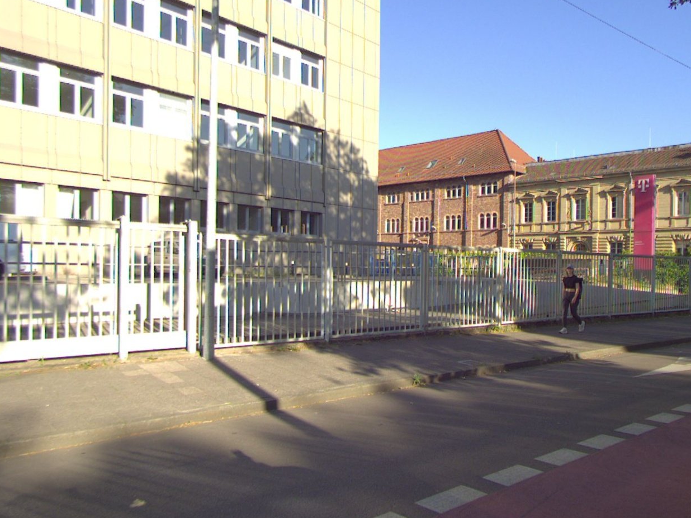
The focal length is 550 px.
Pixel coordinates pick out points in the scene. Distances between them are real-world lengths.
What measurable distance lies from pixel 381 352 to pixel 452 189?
5573 cm

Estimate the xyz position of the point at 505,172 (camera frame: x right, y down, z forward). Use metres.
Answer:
(17.02, -8.84, 58.52)

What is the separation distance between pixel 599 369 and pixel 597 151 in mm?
53403

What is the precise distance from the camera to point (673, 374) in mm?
8328

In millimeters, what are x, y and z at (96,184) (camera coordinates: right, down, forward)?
(-11588, -3350, 26405)

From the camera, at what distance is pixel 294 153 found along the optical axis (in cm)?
3511

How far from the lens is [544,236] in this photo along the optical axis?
5512cm

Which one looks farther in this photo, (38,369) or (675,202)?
(675,202)

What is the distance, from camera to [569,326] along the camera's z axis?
1409cm

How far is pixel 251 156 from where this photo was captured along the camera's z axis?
107 feet

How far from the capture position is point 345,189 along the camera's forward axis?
124 feet

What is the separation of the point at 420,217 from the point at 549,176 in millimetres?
16714

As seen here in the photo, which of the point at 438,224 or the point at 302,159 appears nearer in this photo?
the point at 302,159

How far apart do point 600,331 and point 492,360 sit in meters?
5.60

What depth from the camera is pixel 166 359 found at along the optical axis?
835 centimetres

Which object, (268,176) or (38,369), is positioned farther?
(268,176)

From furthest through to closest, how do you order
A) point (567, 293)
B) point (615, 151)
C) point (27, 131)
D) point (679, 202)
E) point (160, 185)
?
point (615, 151)
point (679, 202)
point (160, 185)
point (27, 131)
point (567, 293)

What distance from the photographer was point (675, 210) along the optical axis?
4672 centimetres

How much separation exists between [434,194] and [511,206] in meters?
10.2

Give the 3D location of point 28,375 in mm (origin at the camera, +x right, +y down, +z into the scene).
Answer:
(-4019, 1429, 7170)

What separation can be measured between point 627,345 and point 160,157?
24.0 meters

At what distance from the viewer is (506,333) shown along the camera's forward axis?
40.5ft

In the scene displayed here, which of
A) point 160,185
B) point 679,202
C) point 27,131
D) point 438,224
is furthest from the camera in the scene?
point 438,224
